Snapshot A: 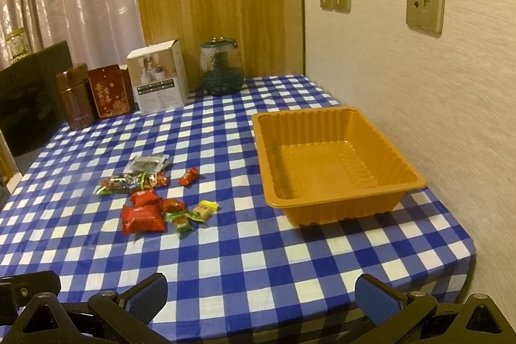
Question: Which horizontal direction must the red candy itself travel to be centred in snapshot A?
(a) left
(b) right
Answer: b

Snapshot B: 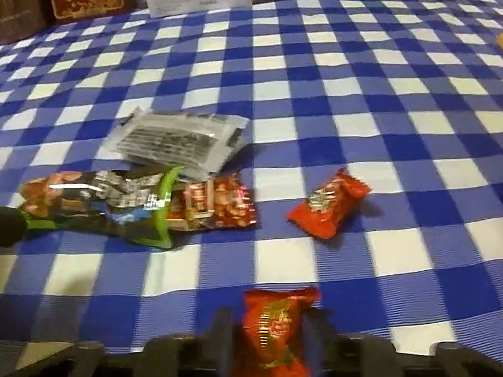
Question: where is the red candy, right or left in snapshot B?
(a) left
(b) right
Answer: b

